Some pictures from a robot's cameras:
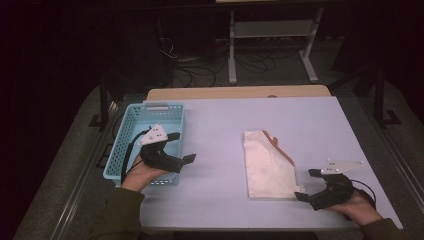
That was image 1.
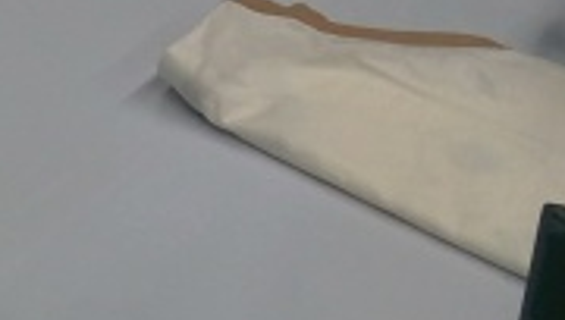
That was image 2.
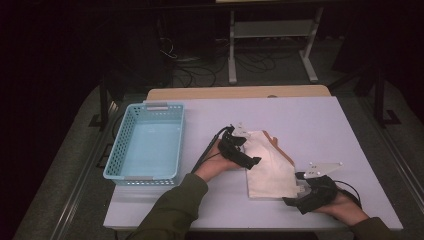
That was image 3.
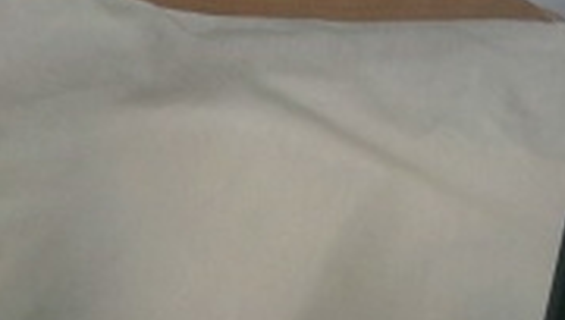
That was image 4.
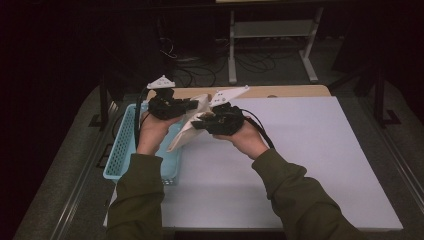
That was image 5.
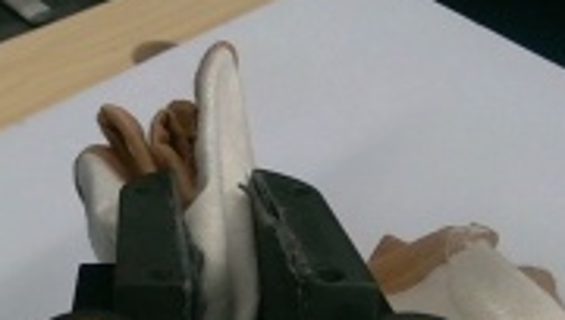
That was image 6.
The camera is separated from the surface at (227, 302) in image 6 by 86 mm.
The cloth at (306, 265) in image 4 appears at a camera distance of 145 mm.
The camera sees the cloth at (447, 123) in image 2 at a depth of 348 mm.
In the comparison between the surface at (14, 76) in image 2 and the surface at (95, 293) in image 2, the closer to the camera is the surface at (95, 293) in image 2.
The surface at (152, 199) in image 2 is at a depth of 286 mm.
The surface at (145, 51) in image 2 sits 370 mm from the camera.
